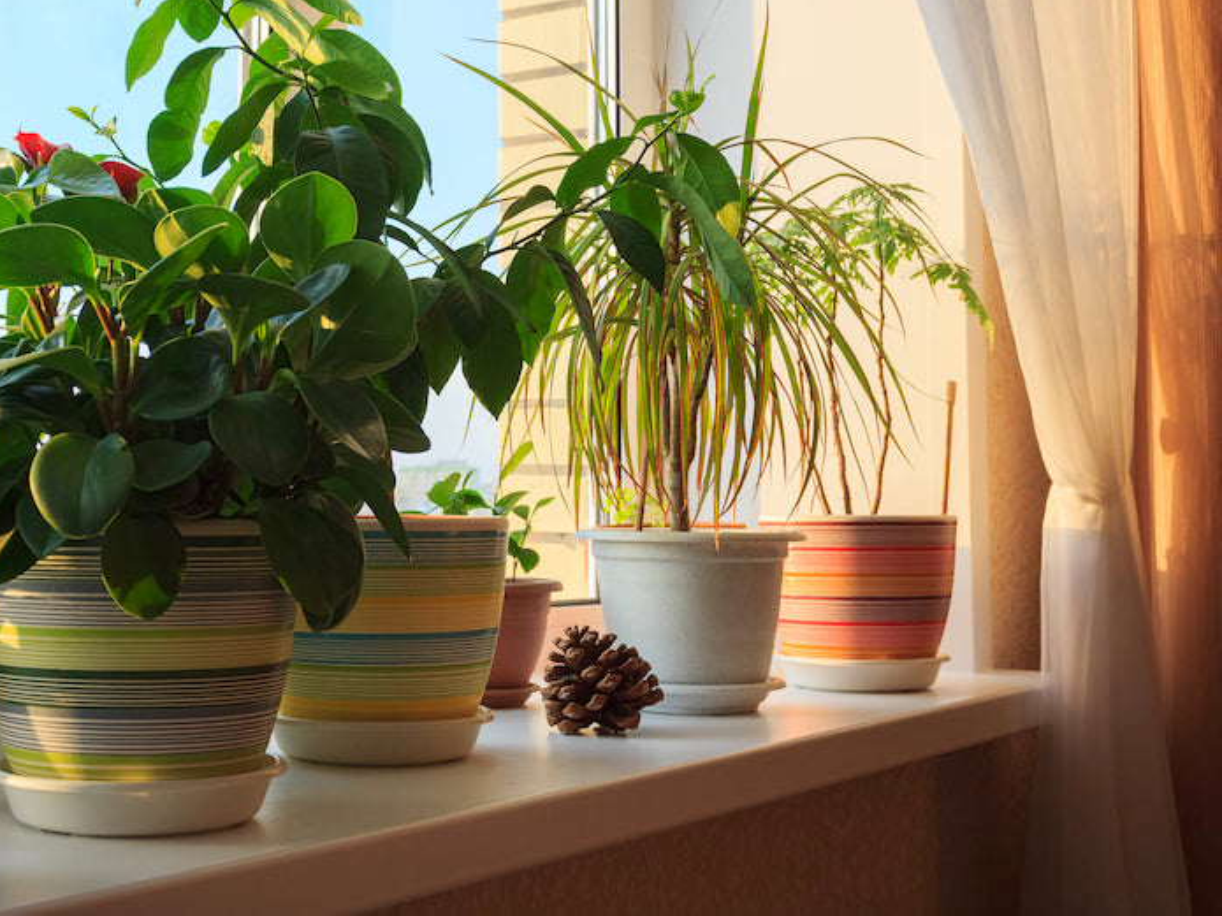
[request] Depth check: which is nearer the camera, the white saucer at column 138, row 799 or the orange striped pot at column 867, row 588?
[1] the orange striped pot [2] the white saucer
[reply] 2
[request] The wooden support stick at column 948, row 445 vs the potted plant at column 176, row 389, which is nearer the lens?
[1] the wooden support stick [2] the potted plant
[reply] 2
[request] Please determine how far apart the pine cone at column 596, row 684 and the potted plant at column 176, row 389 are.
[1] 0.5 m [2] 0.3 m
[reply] 1
